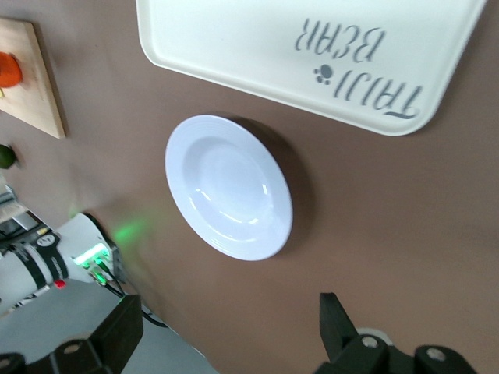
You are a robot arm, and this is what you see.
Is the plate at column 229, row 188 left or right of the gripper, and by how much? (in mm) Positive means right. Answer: -18
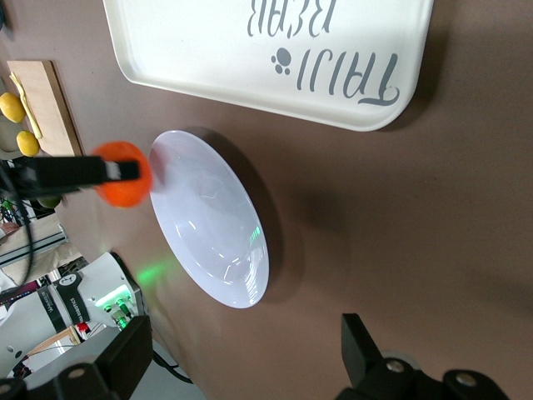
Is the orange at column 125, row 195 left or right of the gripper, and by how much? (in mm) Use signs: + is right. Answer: -158
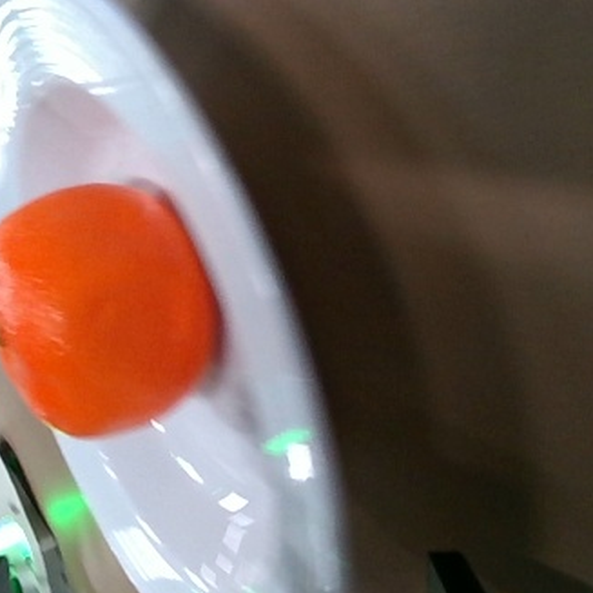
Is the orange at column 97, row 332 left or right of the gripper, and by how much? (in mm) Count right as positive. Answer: -31
